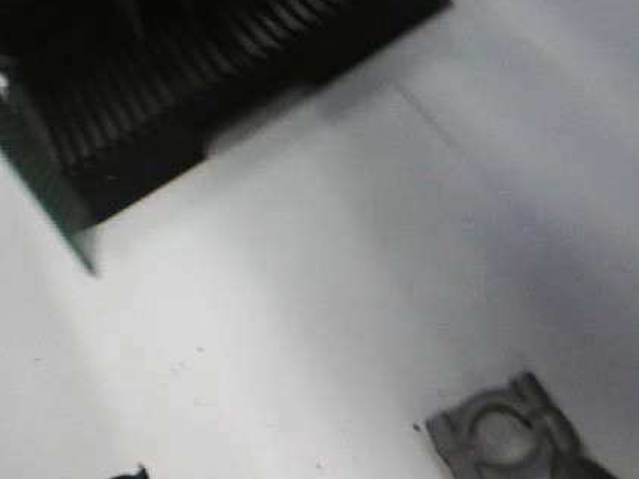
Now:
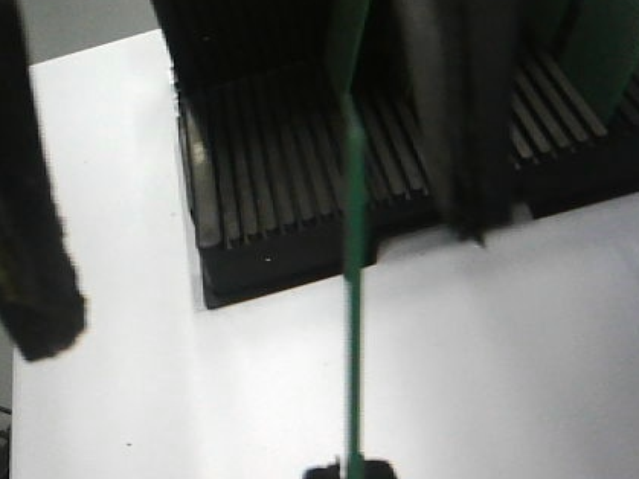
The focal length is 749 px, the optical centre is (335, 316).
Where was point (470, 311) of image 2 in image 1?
[289, 172]
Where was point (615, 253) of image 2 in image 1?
[394, 91]
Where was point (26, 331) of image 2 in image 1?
moved
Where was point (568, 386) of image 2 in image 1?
[375, 205]
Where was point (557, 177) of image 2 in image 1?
[331, 42]
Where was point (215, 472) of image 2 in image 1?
[113, 359]
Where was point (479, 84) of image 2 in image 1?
moved
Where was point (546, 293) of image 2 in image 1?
[346, 139]
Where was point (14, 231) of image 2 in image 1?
moved
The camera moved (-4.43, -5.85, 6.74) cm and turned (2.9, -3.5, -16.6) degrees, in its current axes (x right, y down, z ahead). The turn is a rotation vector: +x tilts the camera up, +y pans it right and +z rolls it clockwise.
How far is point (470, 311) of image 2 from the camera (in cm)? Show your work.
Same point in image 1: (289, 172)
Lens distortion: small
Without the rotation = (289, 172) rotated by (-2.9, 3.5, 16.6) degrees = (372, 210)
Disparity in y = 210 - 311 = -101 px
Pixels from centre = 210 - 316 = -106 px
Depth = (focal length · move down - pixels from centre · move ahead) / disparity = (749 · (-5.85) - (-106) · 6.74) / (-101) = (-4381.65 - (-714.44)) / (-101) = -3667.21 / (-101) = 36.3 cm
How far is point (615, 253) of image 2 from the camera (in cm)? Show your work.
Same point in image 1: (394, 91)
Lens distortion: small
Without the rotation = (394, 91) rotated by (-2.9, 3.5, 16.6) degrees = (495, 162)
Disparity in x = 495 - 615 = -120 px
Pixels from centre = 495 - 335 = 160 px
Depth = (focal length · move right - pixels from centre · move ahead) / disparity = (749 · (-4.43) - 160 · 6.74) / (-120) = (-3318.07 - 1078.4) / (-120) = -4396.47 / (-120) = 36.6 cm
